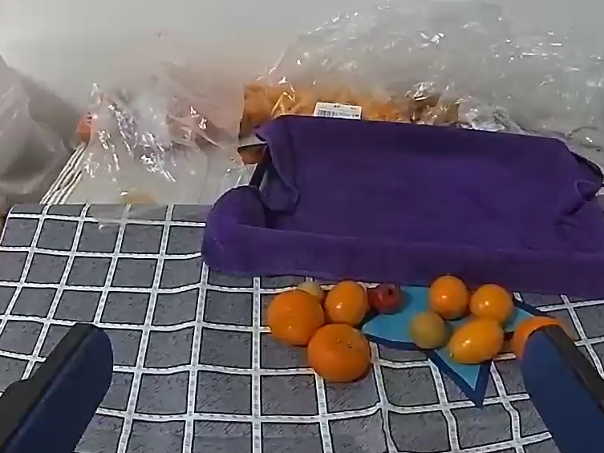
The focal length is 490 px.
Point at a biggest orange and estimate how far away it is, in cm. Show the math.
Pixel: (337, 352)
Edges: (306, 353), (370, 353)
Apparent size = 370 - 306 = 64 px
Physical size ~ 4.1 cm
Distance = focal length * physical size / apparent size = 490 * 4.1 / 64 = 31.4 cm
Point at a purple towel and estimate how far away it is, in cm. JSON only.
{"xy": [404, 204], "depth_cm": 46.7}
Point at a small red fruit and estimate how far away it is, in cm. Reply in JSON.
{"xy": [387, 297], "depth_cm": 35.6}
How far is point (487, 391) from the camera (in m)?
0.299
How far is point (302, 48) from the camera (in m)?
0.583
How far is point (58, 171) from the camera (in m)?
0.637
